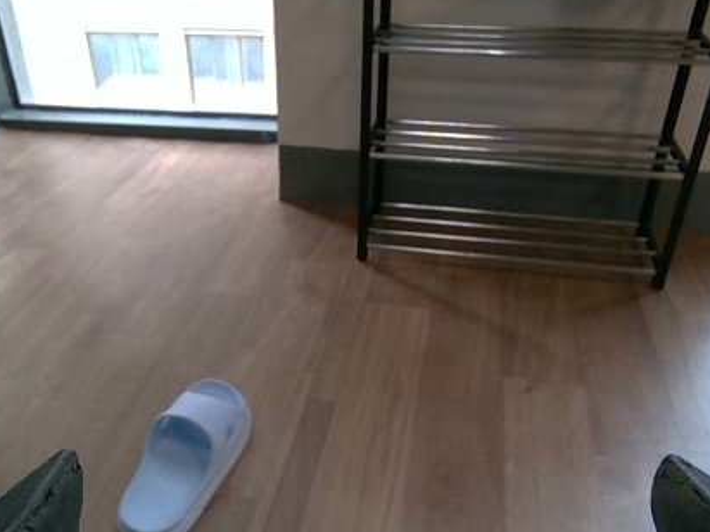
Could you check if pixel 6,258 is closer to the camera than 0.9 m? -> no
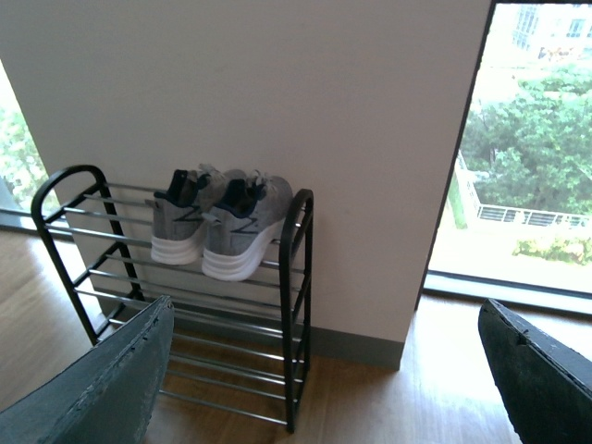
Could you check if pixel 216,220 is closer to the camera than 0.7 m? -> yes
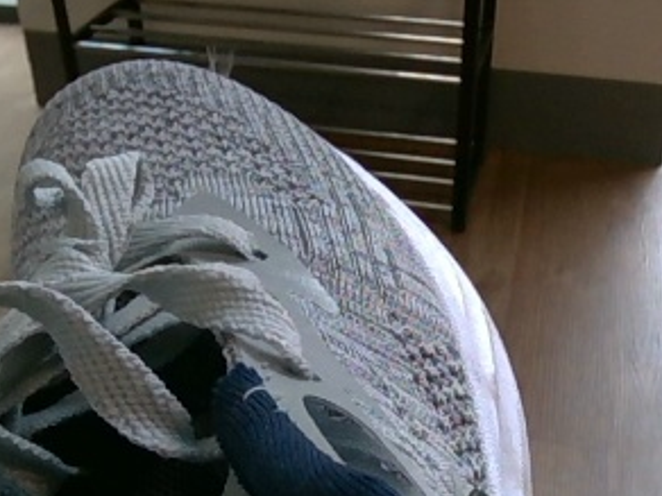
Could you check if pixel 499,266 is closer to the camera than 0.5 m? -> no
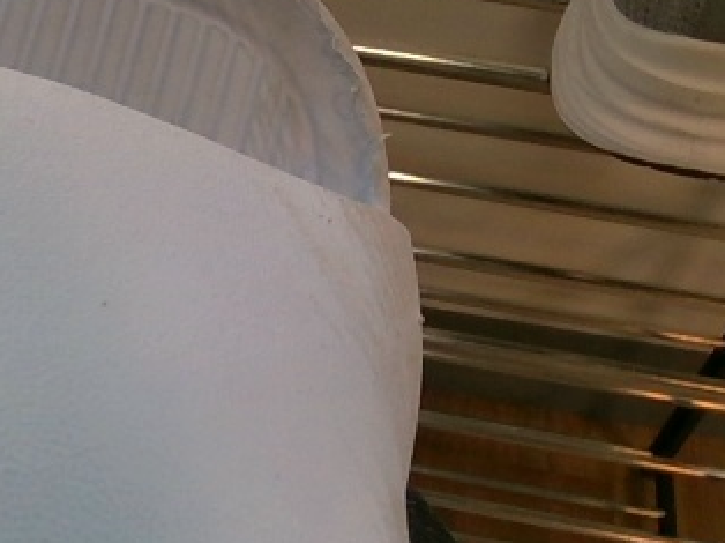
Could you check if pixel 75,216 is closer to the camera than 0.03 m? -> no
